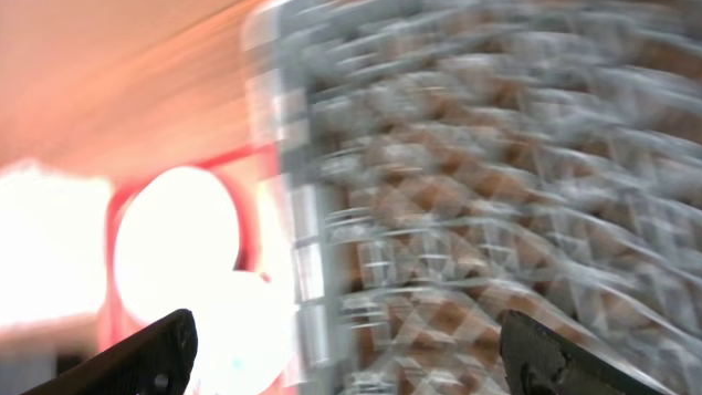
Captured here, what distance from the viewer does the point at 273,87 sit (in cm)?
32.1

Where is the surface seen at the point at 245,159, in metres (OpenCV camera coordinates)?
(-0.125, -0.045, 0.425)

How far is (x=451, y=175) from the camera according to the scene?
32.6 cm

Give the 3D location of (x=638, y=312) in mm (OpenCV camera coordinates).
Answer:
(209, 84, 260)

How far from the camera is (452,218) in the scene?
0.32 metres

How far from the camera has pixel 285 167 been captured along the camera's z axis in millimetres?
302

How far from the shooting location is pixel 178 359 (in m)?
0.09

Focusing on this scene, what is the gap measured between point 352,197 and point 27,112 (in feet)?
2.15

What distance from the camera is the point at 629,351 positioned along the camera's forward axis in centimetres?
25.9

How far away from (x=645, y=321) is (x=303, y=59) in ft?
1.19

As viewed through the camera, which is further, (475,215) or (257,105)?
(257,105)

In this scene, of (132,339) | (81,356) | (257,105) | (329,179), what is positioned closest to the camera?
(132,339)

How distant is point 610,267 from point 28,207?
2.627ft

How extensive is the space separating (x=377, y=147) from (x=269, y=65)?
125mm

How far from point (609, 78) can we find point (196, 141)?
0.45 m

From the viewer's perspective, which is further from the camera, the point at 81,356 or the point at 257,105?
the point at 81,356

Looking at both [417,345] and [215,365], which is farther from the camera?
[215,365]

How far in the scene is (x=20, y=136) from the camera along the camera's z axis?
625 mm

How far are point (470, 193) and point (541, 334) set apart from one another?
0.25 metres

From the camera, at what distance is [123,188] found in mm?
502

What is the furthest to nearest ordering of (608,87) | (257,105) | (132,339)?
(257,105)
(608,87)
(132,339)

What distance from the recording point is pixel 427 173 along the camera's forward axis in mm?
334

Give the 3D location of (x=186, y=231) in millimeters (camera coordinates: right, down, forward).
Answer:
(-206, 43, 445)
